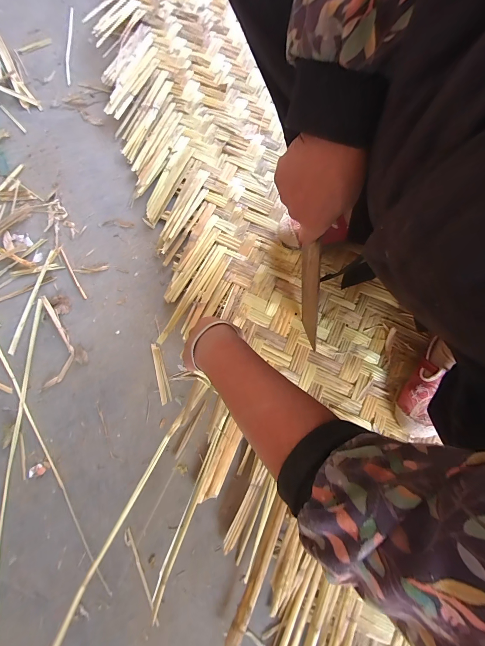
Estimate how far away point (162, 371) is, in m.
0.490
